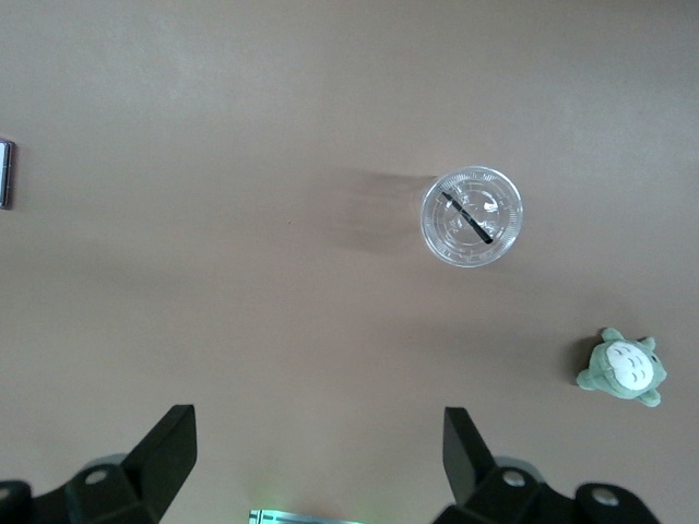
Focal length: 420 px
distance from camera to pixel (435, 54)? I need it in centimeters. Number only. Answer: 49.7
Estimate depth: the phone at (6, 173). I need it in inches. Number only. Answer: 20.8
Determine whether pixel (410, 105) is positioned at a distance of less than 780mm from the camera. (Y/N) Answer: Y
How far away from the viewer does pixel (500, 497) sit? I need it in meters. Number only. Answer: 0.098
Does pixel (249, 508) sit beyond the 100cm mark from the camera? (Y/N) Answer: N
